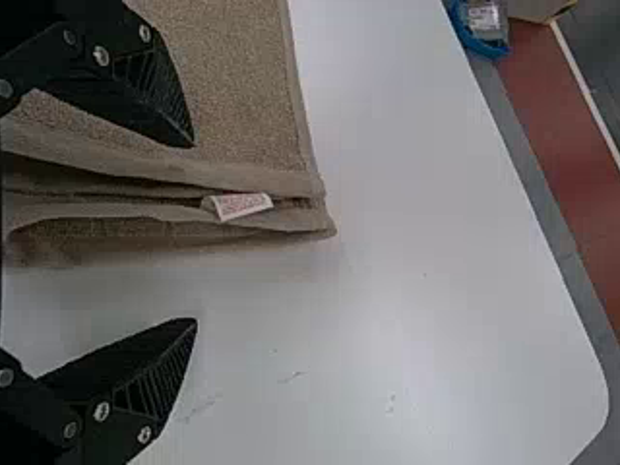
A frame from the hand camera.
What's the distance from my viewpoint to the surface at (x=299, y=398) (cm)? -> Roughly 21.9 cm
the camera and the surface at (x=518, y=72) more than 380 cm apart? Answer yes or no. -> No
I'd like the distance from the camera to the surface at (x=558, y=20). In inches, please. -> Roughly 103.5 in
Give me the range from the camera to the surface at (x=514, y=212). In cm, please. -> Roughly 35.4 cm
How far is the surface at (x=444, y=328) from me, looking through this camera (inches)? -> Roughly 10.9 in
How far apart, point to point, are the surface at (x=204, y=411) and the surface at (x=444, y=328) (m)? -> Roughly 0.161 m
